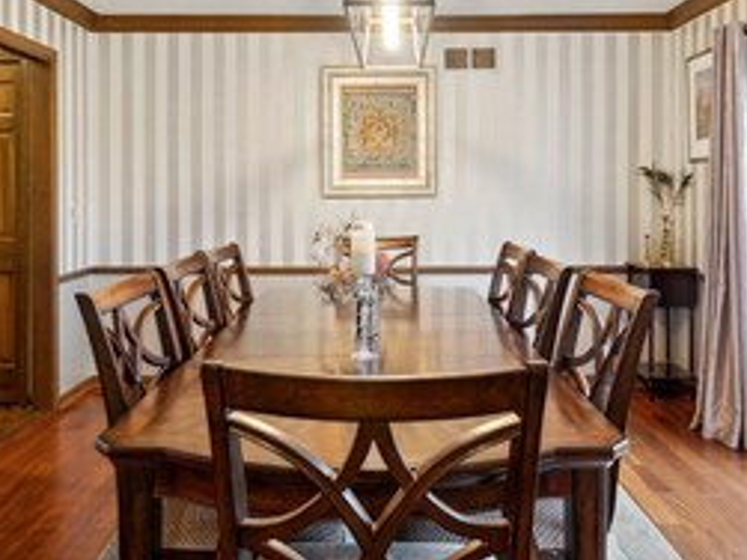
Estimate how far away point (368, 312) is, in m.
2.393
